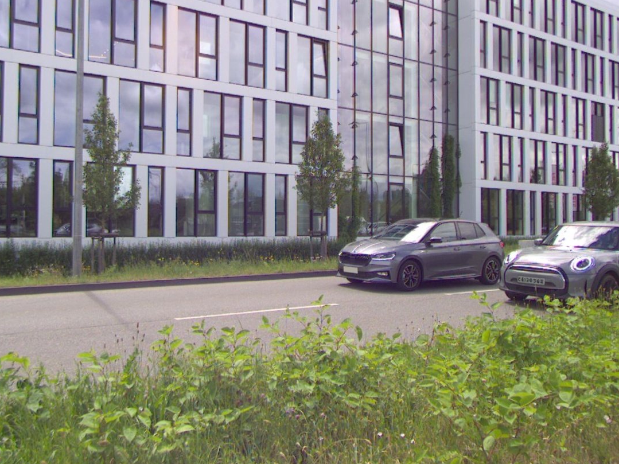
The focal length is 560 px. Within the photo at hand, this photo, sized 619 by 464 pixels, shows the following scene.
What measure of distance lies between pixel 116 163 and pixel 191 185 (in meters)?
6.78

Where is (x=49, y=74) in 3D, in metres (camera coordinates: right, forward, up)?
(-10.29, 21.08, 6.00)

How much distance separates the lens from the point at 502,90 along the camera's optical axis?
39.8 metres

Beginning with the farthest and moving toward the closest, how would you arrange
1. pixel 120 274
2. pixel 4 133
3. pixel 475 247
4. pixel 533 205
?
pixel 533 205 → pixel 4 133 → pixel 475 247 → pixel 120 274

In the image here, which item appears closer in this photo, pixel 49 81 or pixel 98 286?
pixel 98 286

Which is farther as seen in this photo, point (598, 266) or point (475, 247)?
point (475, 247)

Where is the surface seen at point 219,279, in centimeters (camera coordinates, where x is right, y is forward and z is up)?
(-192, 1190, -98)

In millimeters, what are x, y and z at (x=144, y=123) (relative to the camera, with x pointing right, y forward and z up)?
(-7205, 23823, 4559)

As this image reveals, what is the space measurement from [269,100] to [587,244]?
19.4 metres

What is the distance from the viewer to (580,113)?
46.3 metres

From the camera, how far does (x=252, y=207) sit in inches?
1083

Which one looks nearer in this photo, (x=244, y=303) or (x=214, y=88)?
(x=244, y=303)

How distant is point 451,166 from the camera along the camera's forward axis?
3808 cm

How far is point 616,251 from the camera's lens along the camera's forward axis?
33.8ft

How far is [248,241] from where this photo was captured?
25911 mm

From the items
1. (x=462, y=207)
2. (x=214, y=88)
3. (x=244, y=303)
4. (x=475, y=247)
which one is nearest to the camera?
(x=244, y=303)

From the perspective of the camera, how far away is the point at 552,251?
34.5 ft

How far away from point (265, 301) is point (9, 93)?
649 inches

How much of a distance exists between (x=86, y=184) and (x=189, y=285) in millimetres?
9363

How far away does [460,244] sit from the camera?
12.7m

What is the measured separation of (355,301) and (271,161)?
750 inches

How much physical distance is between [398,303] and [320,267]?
4.76m

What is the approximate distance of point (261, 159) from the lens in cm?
2749
